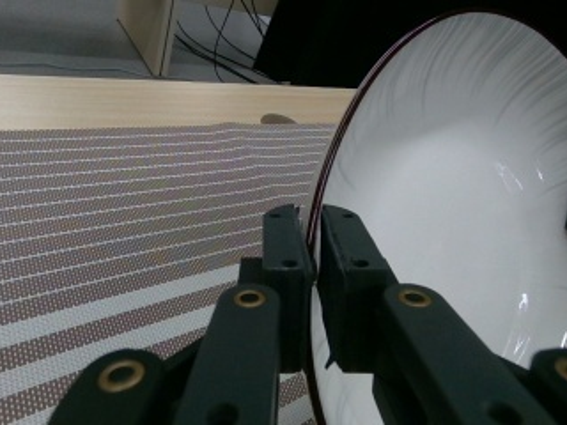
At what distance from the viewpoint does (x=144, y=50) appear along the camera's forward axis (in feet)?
5.351

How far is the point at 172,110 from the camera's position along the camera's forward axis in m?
0.352

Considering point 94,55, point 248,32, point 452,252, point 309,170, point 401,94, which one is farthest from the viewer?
point 248,32

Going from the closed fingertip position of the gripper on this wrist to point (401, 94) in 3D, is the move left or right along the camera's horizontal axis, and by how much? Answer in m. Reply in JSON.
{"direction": "right", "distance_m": 0.036}

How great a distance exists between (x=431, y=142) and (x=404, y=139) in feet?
0.051

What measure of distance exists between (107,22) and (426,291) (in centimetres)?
212.8

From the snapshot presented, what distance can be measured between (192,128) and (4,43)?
151.0 cm

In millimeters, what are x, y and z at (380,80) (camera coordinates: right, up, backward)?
(33, 45, -131)

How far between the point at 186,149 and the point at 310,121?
0.168 meters

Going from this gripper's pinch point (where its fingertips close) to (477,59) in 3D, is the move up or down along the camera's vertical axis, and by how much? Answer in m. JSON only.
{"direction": "up", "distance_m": 0.068}

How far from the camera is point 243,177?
1.059 feet

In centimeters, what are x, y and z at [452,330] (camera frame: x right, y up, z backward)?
(2.7, -1.9, -6.1)

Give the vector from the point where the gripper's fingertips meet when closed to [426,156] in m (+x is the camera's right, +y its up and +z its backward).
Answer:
(0.054, 0.031, -0.057)

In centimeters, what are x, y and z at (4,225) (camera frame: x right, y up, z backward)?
(-15.9, -0.8, -21.3)

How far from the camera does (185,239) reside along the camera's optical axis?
255 mm

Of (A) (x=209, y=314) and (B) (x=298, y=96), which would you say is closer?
(A) (x=209, y=314)

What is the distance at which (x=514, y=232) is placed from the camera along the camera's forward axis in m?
0.187

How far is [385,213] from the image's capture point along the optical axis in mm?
163

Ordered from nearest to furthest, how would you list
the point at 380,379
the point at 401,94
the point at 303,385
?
the point at 380,379
the point at 401,94
the point at 303,385

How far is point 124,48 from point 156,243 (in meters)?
1.736

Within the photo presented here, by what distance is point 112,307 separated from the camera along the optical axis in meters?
0.205

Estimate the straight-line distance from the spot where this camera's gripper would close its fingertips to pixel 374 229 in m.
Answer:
0.056

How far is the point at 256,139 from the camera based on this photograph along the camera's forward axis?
1.211ft

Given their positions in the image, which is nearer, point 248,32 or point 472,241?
point 472,241

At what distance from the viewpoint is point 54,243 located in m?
0.217

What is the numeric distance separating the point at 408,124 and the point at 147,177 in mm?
196

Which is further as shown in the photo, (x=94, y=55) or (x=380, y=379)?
(x=94, y=55)
